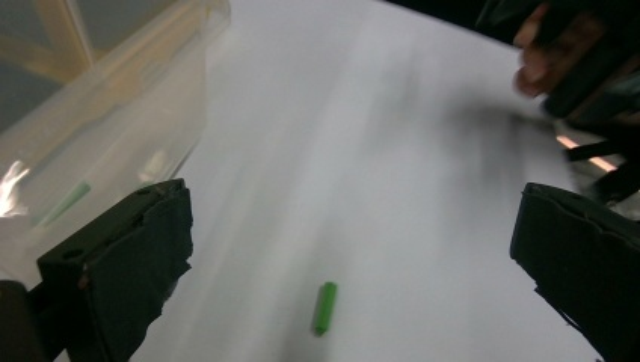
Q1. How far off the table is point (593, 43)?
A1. approximately 8.4 cm

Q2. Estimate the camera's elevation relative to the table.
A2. approximately 17.0 cm

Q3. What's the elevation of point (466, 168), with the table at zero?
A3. approximately 0.0 cm

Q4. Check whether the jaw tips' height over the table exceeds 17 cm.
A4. no

